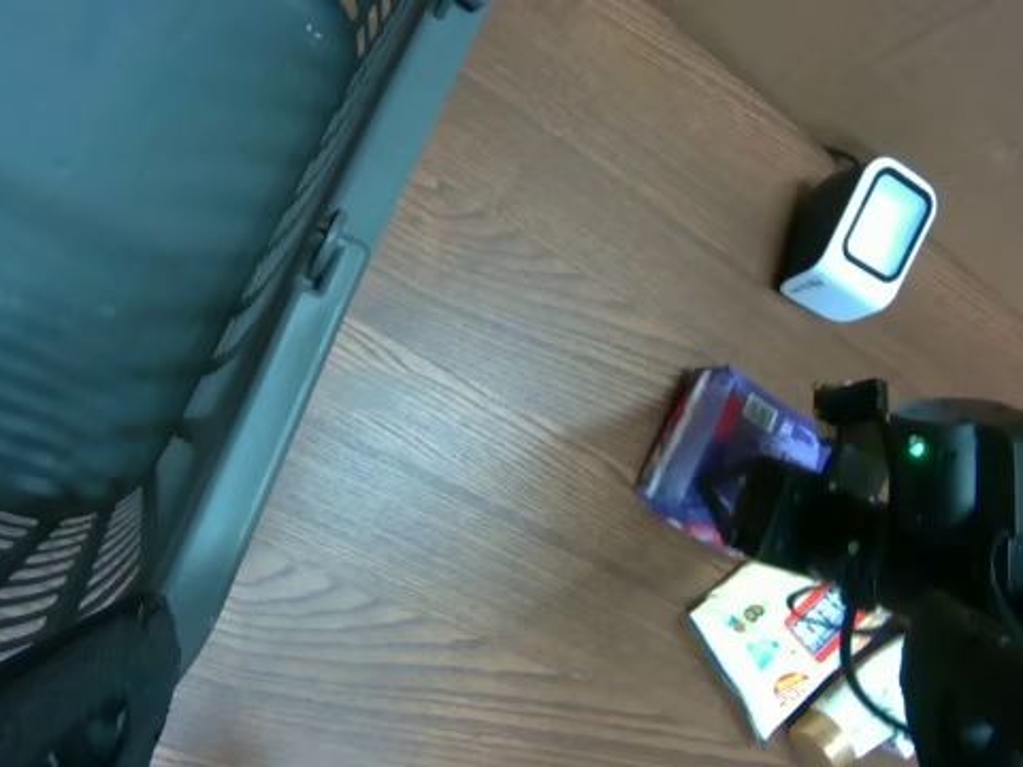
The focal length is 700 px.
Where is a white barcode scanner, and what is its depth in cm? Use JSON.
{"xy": [868, 214], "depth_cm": 57.4}
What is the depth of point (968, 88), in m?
0.55
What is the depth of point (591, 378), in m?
0.54
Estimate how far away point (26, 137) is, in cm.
37.5
